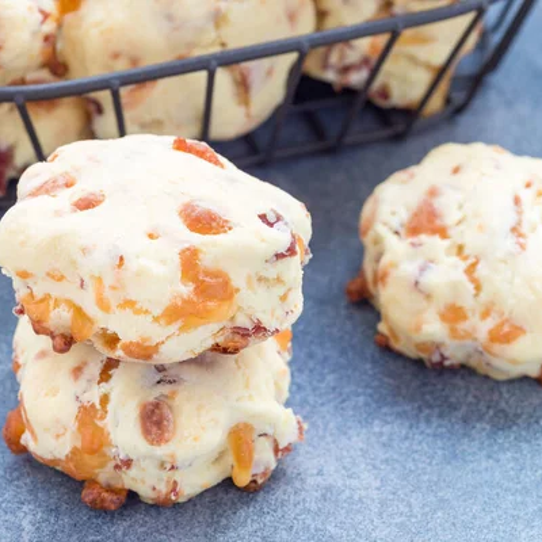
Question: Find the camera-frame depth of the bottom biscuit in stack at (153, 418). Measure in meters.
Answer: 0.287 m.

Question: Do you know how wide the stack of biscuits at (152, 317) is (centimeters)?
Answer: 6.0 cm.

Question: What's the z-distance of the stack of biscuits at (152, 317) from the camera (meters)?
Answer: 0.263 m.

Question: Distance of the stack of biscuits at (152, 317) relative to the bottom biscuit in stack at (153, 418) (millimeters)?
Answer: 33 mm.

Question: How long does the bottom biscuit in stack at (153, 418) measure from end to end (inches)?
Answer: 2.6 in.

